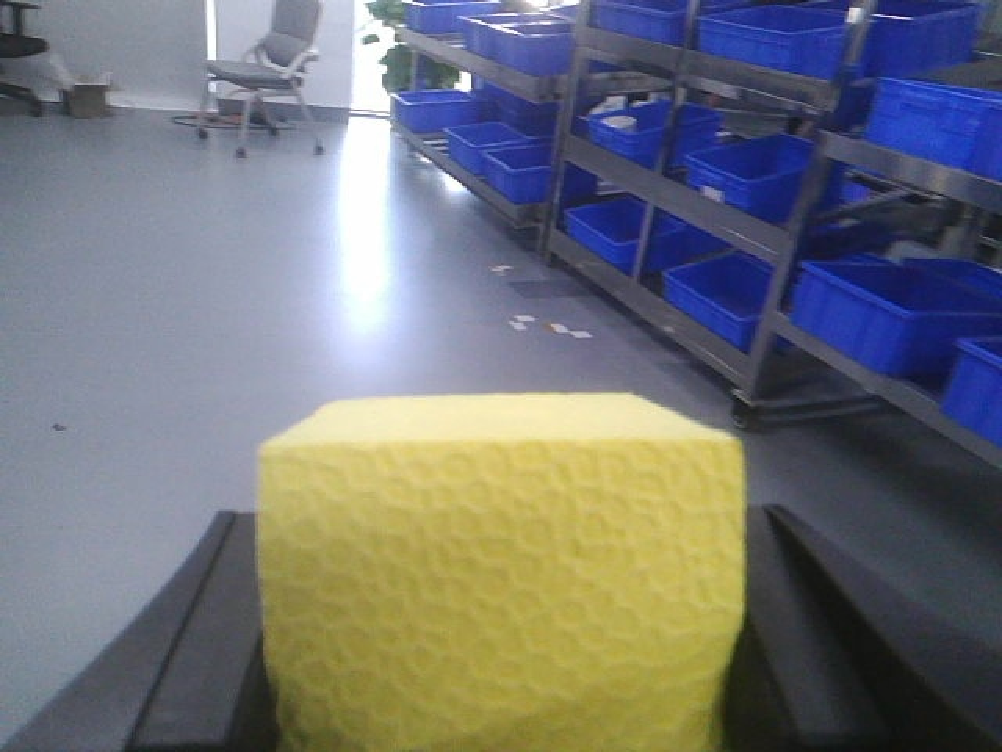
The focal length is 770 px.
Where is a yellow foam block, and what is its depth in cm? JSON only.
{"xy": [501, 572], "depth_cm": 8.0}
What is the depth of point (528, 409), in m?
0.093
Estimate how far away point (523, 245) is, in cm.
357.0
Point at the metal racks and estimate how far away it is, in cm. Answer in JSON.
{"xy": [752, 235], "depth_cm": 228.5}
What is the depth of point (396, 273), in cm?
301.7
